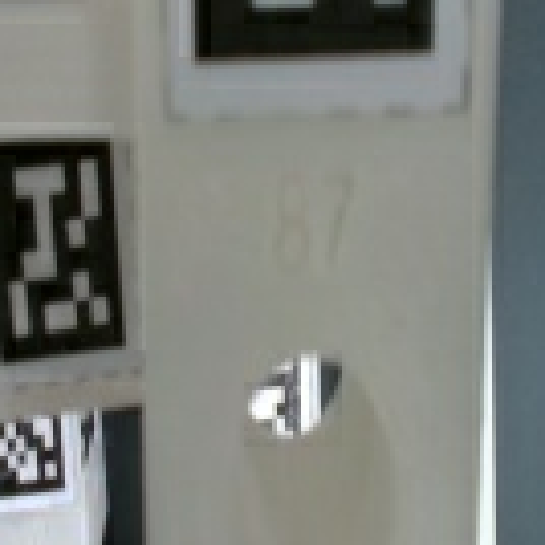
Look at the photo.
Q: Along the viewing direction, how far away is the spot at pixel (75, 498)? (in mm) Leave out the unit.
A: 180
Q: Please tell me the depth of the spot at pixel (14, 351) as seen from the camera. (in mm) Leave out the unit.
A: 99
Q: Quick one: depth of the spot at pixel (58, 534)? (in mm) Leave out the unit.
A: 181
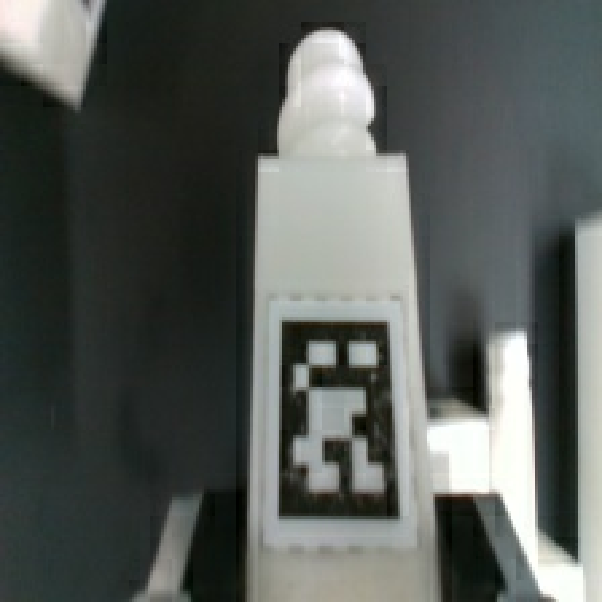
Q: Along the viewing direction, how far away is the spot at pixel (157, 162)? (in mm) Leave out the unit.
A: 164
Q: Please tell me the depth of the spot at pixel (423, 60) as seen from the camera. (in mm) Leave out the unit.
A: 171
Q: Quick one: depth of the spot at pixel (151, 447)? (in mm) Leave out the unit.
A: 163
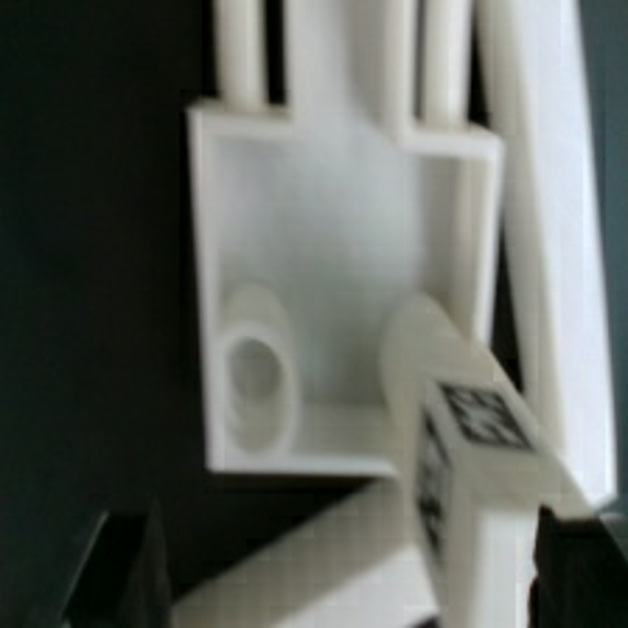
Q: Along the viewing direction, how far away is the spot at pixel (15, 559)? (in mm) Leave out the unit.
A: 193
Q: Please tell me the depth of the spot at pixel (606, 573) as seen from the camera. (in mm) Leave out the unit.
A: 70
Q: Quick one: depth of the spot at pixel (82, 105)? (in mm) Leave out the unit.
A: 162
